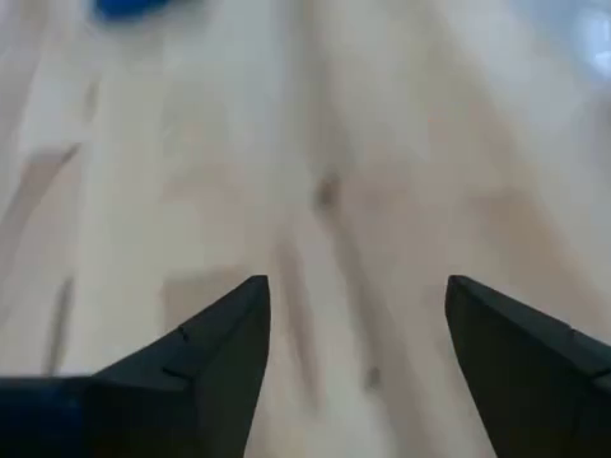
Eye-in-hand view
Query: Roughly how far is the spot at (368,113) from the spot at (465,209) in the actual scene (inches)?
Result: approximately 3.8 in
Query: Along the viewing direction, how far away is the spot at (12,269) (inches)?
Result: approximately 8.5 in
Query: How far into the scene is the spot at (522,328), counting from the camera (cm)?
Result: approximately 7.1 cm
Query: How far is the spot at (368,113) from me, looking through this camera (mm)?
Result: approximately 286 mm
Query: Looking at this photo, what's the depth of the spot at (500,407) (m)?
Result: approximately 0.079 m
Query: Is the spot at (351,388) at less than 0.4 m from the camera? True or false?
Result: true
